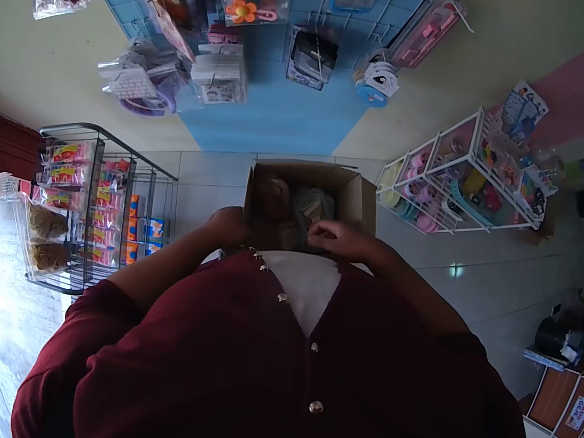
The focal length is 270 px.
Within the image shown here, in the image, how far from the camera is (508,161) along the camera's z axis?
65.9cm

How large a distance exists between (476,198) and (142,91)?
1127 mm

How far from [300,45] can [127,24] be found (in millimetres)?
368

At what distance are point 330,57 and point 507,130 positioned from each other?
602mm

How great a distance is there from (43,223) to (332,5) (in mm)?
779

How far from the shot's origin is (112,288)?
0.304 meters

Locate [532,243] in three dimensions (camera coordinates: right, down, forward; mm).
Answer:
(1743, 197, 1385)

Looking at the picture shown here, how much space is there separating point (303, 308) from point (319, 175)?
37.7 centimetres

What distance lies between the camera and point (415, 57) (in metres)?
0.417

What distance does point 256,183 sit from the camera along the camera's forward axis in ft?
1.954

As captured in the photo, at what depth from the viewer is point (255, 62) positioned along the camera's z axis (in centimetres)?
58.2

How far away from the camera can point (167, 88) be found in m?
0.492

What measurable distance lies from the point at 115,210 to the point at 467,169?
121.3 centimetres

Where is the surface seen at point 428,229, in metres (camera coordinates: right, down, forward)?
(0.713, 0.059, 1.292)

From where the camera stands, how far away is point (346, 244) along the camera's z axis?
469 millimetres

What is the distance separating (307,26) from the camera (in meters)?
0.436

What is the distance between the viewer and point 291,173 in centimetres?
56.6

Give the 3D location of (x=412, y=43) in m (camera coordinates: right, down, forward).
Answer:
(0.219, -0.308, 0.375)
